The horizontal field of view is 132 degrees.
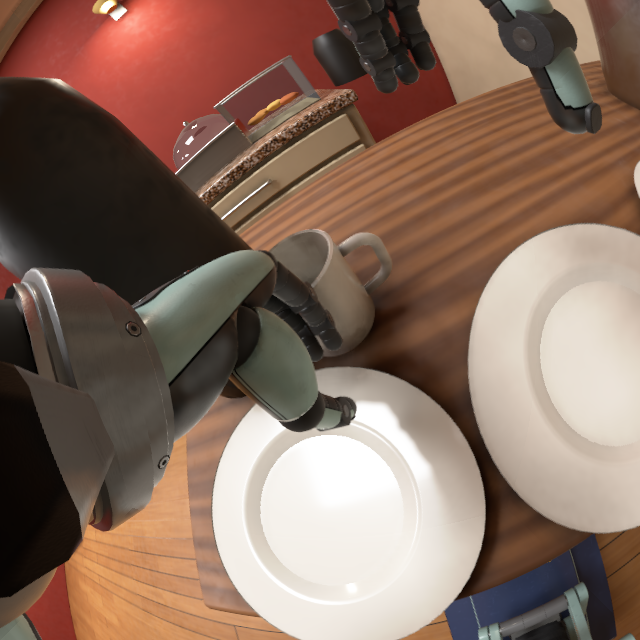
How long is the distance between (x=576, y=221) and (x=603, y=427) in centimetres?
20.9

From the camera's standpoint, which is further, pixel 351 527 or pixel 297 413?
pixel 351 527

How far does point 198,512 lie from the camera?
0.853 ft

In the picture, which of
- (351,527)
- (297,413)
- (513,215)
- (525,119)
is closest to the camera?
(297,413)

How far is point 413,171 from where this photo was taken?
1.215 feet

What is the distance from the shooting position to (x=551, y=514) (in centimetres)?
9.9

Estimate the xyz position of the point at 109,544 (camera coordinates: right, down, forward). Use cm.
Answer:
(-211.0, 225.0, 153.7)

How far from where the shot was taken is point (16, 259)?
0.118 metres

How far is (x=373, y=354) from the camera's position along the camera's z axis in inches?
10.10

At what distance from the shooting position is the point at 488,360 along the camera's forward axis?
17.9cm

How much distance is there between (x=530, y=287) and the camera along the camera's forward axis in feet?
0.605

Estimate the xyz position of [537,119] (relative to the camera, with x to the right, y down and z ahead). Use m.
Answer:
(0.376, -0.347, 0.283)

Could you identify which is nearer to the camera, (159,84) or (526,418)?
(526,418)

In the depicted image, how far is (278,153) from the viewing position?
34.06 inches

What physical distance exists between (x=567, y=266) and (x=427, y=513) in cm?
22.9

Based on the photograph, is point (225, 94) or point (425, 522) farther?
point (225, 94)

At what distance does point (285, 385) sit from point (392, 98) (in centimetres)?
228.1

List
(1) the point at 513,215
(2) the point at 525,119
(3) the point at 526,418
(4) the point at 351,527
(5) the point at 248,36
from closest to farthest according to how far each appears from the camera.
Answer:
1. (3) the point at 526,418
2. (4) the point at 351,527
3. (1) the point at 513,215
4. (2) the point at 525,119
5. (5) the point at 248,36

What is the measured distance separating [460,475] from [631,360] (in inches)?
6.53

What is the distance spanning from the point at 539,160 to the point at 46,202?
0.525 m

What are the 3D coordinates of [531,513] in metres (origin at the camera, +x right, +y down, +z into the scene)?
(0.145, 0.133, 0.117)

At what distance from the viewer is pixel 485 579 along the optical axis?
0.106 m

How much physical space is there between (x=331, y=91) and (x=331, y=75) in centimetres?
8.8
